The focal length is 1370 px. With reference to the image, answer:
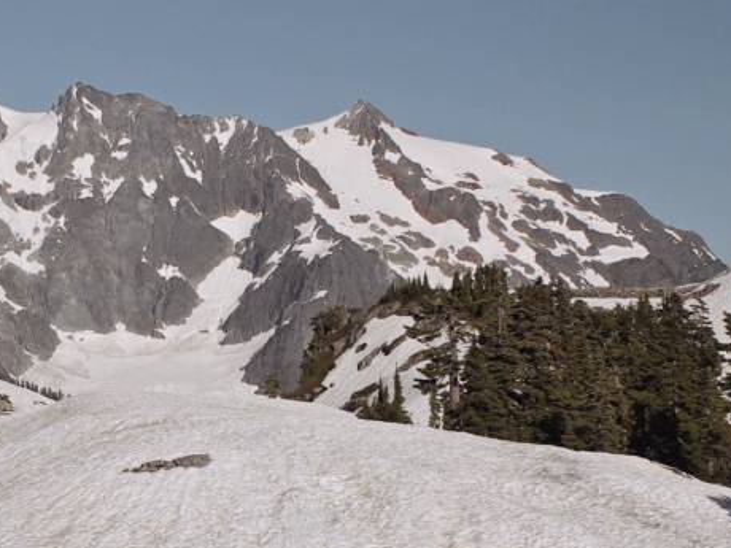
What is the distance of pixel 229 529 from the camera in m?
52.9

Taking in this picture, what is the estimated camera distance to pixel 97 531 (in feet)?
174

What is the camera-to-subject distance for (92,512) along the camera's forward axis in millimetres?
55174

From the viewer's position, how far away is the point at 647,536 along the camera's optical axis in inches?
2102

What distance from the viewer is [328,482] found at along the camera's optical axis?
58.7 m

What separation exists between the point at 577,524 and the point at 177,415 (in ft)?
82.1

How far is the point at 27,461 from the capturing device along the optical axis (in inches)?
2546

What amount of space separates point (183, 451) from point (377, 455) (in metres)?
8.93

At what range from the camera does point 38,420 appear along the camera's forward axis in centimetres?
7446

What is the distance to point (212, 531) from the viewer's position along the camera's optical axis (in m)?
52.7

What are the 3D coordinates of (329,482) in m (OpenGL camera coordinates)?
(-1.57, -9.01, -58.77)

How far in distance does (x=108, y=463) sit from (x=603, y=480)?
22001 mm

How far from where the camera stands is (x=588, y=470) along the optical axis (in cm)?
6309

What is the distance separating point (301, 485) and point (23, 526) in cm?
1181

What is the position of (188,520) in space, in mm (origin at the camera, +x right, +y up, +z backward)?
(-7062, -9829, -53831)

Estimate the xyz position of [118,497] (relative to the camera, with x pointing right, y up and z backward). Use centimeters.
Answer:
(-1034, -939, -5639)
